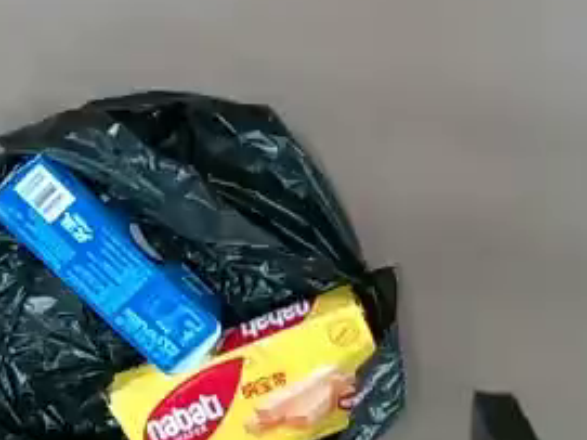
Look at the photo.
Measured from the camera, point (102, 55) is 600 millimeters away.
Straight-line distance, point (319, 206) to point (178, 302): 121 millimeters.
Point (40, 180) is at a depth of 561 millimeters.
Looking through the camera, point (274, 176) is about 600 millimeters away.
